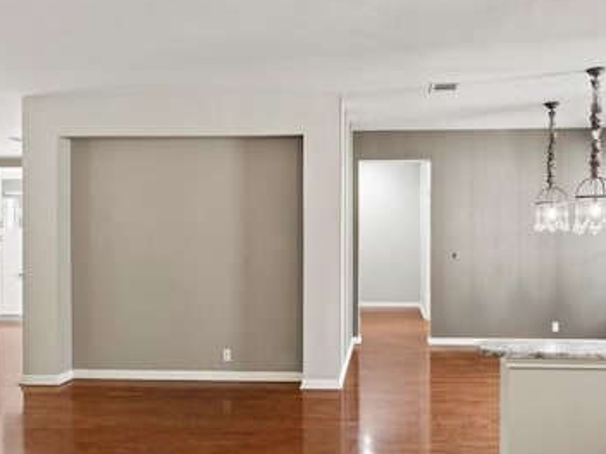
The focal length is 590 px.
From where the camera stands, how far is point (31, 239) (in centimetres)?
550

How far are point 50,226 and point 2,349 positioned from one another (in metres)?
2.62

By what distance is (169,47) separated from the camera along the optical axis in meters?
3.97

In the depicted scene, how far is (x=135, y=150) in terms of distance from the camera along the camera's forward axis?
224 inches

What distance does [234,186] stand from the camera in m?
5.54

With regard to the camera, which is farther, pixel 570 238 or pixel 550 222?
pixel 570 238

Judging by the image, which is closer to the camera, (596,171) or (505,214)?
(596,171)

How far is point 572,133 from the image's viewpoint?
22.3 feet

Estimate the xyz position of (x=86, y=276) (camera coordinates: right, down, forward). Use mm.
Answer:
(-1975, 460, 5721)

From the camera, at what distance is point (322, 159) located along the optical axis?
513 centimetres

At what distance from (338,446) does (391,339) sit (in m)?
3.79

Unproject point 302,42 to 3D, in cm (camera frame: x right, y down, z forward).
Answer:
(1, -116, 378)

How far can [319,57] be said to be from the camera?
4100mm

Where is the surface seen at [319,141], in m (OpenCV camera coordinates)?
(0.16, -0.73, 5.15)

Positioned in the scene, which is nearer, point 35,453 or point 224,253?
point 35,453

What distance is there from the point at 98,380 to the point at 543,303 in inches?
192

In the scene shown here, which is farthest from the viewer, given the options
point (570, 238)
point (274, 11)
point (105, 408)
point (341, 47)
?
point (570, 238)

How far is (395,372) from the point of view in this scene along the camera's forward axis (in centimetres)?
578

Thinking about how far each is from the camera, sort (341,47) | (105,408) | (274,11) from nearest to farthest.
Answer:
(274,11) → (341,47) → (105,408)

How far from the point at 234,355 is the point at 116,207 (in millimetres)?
1757

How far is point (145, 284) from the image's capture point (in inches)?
222

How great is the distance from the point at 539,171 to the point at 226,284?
3929mm

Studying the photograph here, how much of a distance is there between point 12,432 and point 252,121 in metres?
2.97
